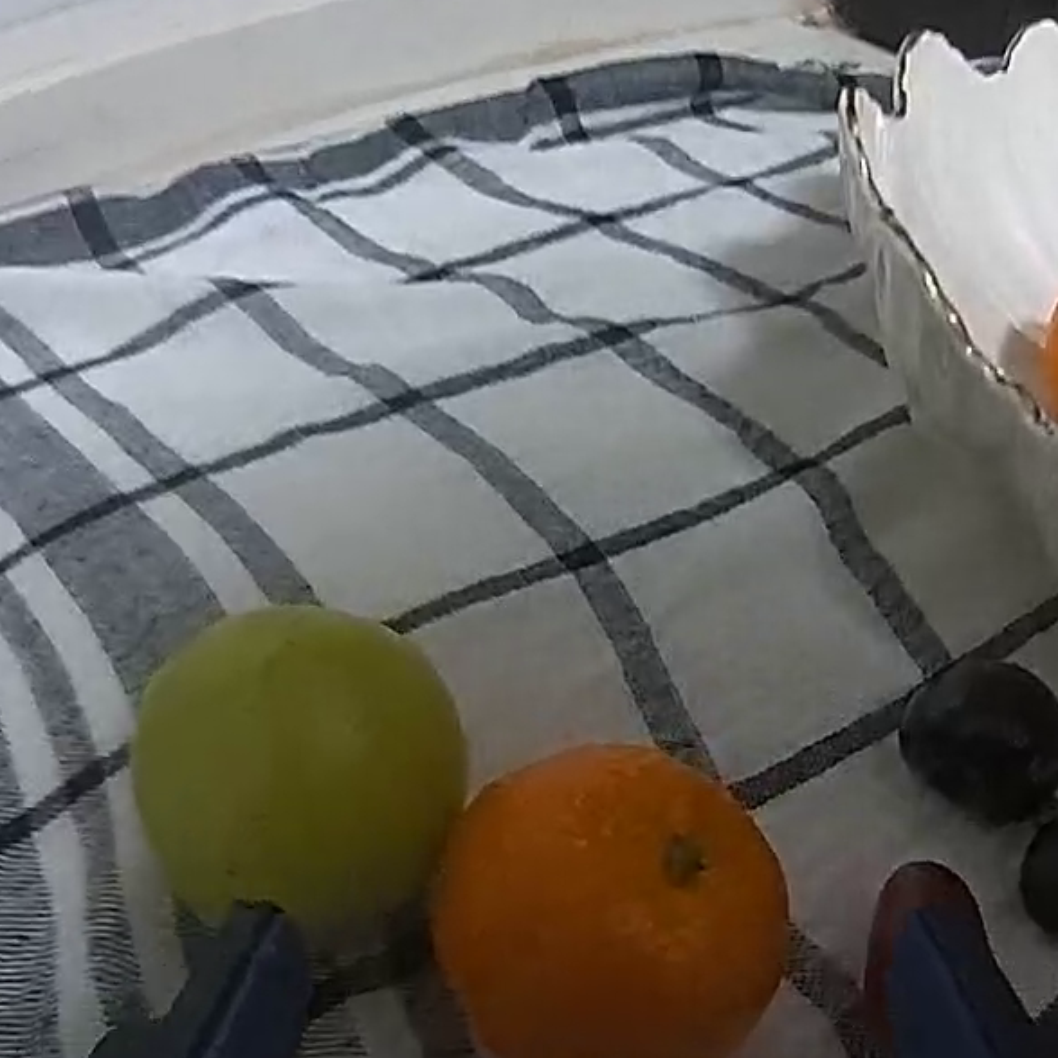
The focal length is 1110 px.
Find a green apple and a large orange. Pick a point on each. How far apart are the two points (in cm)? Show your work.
Green apple: at (301, 748), depth ≈ 13.7 cm
Large orange: at (611, 903), depth ≈ 12.9 cm
Gap across the image ≈ 4.3 cm
Depth gap = 13.7 - 12.9 = 0.8 cm
Straight-line distance = √(gap across the image² + depth gap²) = √(4.3² + 0.8²) = 4.4 cm
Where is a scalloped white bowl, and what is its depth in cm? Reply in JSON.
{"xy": [1042, 172], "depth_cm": 27.8}
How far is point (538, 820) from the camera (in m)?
0.135
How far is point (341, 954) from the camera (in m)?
0.160
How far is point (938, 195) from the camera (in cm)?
24.8
